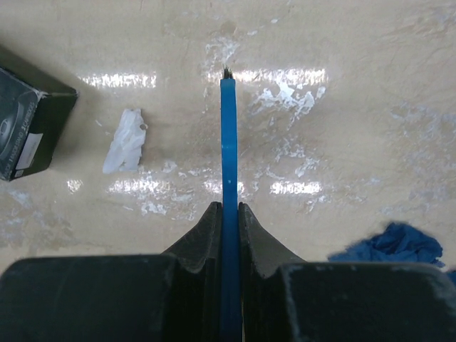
Q1. Figure out the length of the white scrap @ <125, 148>. Use centimeters.
A1. 6.8

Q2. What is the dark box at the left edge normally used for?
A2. A box like that is normally used to hold or package something.

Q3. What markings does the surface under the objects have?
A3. It has scattered pale, scuffed-looking patches and bright streaks of reflected light.

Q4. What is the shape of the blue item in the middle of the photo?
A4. It is long, thin and straight, with a narrow dark tip.

